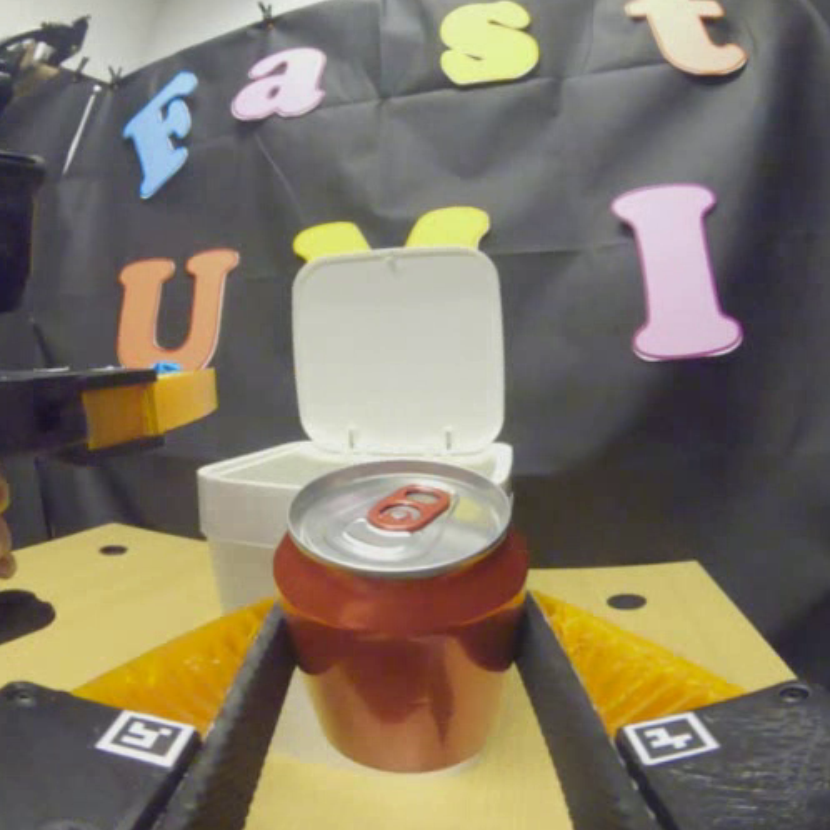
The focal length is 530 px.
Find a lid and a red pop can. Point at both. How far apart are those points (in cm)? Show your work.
Lid: at (395, 322), depth ≈ 48.0 cm
Red pop can: at (402, 547), depth ≈ 10.6 cm
Gap in the image plane ≈ 9.3 cm
Depth gap = 48.0 - 10.6 = 37.4 cm
Distance = sqrt(gap in the image plane^2 + depth gap^2) = sqrt(9.3^2 + 37.4^2) = 38.5 cm
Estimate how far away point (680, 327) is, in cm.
70.2
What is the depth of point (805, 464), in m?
0.641
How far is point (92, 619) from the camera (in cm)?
55.3
